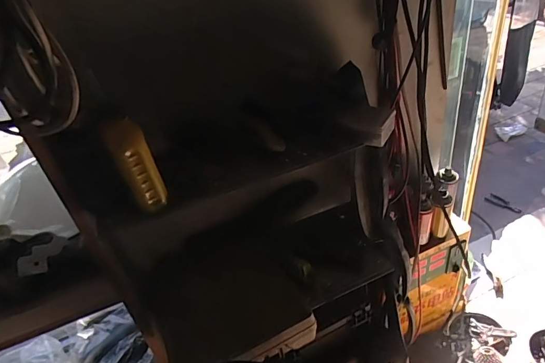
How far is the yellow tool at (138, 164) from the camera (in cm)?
57.4
